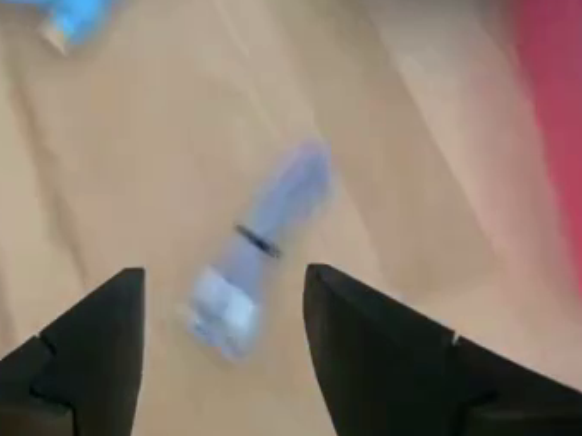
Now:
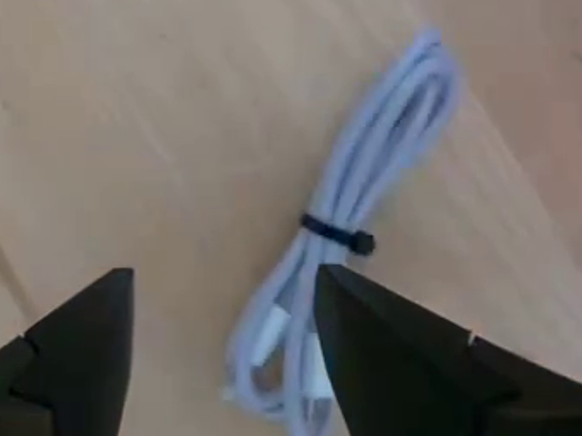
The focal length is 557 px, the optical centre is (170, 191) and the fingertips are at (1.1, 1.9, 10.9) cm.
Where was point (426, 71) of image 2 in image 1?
[314, 153]
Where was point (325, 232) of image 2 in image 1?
[248, 235]
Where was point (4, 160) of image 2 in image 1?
[86, 185]
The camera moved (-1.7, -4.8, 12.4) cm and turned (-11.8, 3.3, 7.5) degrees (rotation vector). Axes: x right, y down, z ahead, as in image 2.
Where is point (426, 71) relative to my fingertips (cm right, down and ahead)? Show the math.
In image 1: (314, 153)
Lens distortion: small
Corrected for the turn = (314, 153) rotated by (11.8, -3.3, -7.5) degrees = (271, 19)
Parallax in x = 271 − 426 = -155 px
Pixels from centre = 271 − 170 = 101 px
Depth = (focal length × move right − pixels from centre × move ahead) / parallax = (557 × (-1.7) − 101 × 12.4) / (-155) = (-946.9 − 1252.4) / (-155) = -2199.3 / (-155) = 14.2 cm
Right of the camera = (x − centre x) × depth / focal length = (426 − 170) × 14.2 / 557 = 6.5 cm
Down from the camera = (y − centre y) × depth / focal length = (71 − 191) × 14.2 / 557 = -3.1 cm
From the fingertips = (right, down, depth) − fingertips = (6.5, -3.1, 14.2) − (1.1, 1.9, 10.9) = (5.4, -5.0, 3.3) cm
Between the fingers? no
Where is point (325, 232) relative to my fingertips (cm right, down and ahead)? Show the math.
In image 1: (248, 235)
Lens distortion: small
Corrected for the turn = (248, 235) rotated by (11.8, -3.3, -7.5) degrees = (213, 112)
Parallax in y = 112 − 232 = -120 px
Pixels from centre = 112 − 191 = -79 px
Depth = (focal length × move down − pixels from centre × move ahead) / parallax = (557 × (-4.8) − (-79) × 12.4) / (-120) = (-2673.6 − (-979.6)) / (-120) = -1694 / (-120) = 14.1 cm
Right of the camera = (x − centre x) × depth / focal length = (325 − 170) × 14.1 / 557 = 3.9 cm
Down from the camera = (y − centre y) × depth / focal length = (232 − 191) × 14.1 / 557 = 1.0 cm
From the fingertips = (right, down, depth) − fingertips = (3.9, 1.0, 14.1) − (1.1, 1.9, 10.9) = (2.8, -0.9, 3.2) cm
Between the fingers? no
